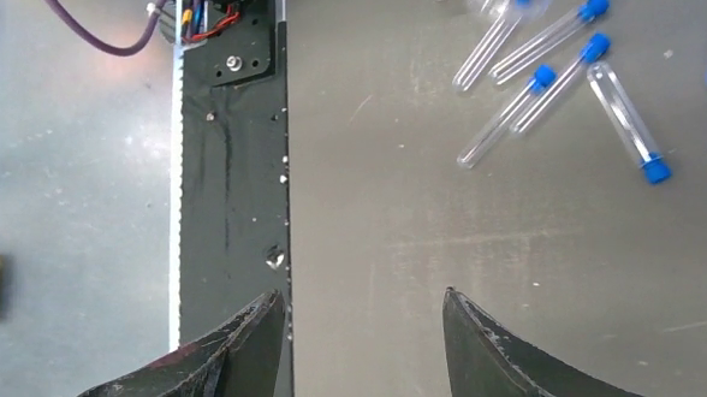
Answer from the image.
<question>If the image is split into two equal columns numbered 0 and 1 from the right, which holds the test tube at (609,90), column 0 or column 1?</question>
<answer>column 0</answer>
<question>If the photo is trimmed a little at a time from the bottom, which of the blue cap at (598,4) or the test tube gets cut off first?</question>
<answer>the test tube</answer>
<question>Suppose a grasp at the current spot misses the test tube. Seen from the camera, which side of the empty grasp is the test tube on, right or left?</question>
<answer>right</answer>
